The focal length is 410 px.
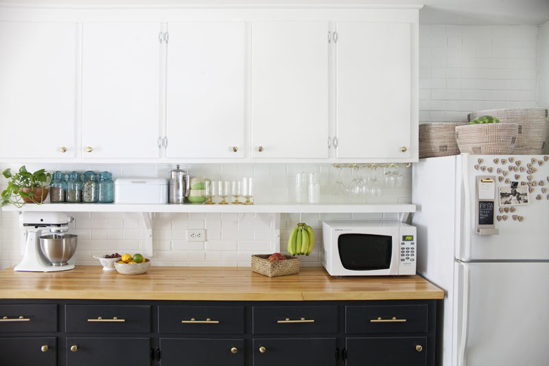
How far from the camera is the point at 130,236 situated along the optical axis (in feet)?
9.38

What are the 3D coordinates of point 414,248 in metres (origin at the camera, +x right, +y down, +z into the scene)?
(0.85, 0.39, 2.49)

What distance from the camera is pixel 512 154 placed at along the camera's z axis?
224cm

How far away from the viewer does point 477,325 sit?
2.12 meters

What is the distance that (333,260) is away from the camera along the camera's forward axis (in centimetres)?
249

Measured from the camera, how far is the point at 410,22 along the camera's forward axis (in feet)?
8.23

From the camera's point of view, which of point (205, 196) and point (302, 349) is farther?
point (205, 196)

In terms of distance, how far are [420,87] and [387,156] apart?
2.31 ft

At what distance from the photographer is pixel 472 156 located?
2.09 meters

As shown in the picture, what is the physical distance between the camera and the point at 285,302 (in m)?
2.22

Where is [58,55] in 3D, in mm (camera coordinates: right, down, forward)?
(-1318, -779, 2512)

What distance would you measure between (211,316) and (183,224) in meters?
0.82

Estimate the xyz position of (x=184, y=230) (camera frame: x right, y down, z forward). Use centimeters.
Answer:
(-62, 33, 286)

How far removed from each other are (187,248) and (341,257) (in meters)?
1.07

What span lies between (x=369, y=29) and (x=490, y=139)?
952 millimetres

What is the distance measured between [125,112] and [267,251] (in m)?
1.29

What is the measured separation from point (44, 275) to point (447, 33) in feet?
10.2

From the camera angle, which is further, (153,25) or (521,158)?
(153,25)

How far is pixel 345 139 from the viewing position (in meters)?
2.49

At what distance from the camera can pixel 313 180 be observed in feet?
8.85
